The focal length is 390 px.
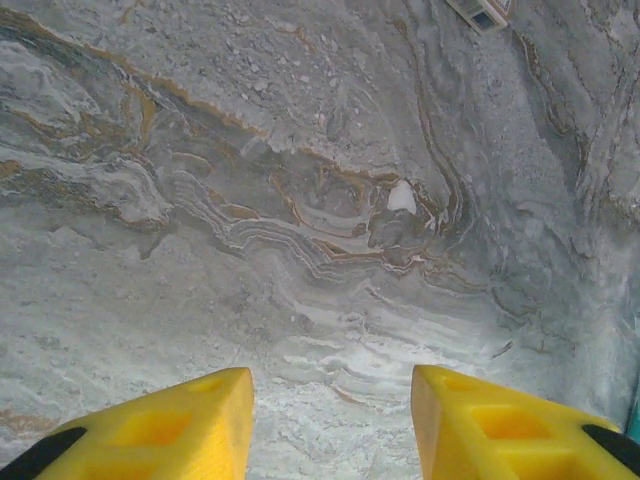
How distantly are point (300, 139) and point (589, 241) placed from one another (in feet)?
0.947

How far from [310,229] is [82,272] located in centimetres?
9.6

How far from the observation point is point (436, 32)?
22.1 centimetres

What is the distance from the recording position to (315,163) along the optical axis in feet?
0.618

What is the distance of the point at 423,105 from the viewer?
0.727 ft

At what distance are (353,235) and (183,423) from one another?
0.475ft

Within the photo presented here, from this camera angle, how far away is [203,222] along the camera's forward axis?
16.3 cm

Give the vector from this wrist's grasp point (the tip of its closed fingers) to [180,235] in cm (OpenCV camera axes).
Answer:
(-6.0, -3.7, 6.6)

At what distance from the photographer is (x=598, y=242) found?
13.57 inches

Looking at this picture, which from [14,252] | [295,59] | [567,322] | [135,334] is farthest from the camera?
[567,322]

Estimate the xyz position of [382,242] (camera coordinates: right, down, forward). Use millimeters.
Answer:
(31, 1, 214)

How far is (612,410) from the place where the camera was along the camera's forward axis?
15.46 inches

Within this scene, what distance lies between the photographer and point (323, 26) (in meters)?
0.184

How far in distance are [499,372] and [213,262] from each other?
0.746 feet

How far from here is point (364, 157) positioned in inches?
8.00

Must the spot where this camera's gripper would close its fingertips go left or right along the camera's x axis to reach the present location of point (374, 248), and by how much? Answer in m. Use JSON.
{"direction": "right", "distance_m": 0.025}

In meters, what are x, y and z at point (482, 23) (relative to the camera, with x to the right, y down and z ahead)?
(0.093, -0.128, 0.229)

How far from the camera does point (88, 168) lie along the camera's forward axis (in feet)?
0.460

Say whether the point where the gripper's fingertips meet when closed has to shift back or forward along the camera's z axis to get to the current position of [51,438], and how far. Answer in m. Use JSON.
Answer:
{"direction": "back", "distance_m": 0.031}

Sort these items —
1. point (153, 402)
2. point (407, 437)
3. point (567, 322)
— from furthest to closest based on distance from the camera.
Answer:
point (567, 322) → point (407, 437) → point (153, 402)

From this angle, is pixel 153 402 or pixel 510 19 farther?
pixel 510 19

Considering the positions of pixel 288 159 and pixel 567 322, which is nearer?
pixel 288 159

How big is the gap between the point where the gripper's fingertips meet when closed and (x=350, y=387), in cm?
12.8

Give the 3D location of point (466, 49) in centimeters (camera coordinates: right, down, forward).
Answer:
(8.6, -11.6, 23.5)

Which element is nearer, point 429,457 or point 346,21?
point 429,457

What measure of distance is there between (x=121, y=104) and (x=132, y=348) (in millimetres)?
93

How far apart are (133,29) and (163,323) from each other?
113 mm
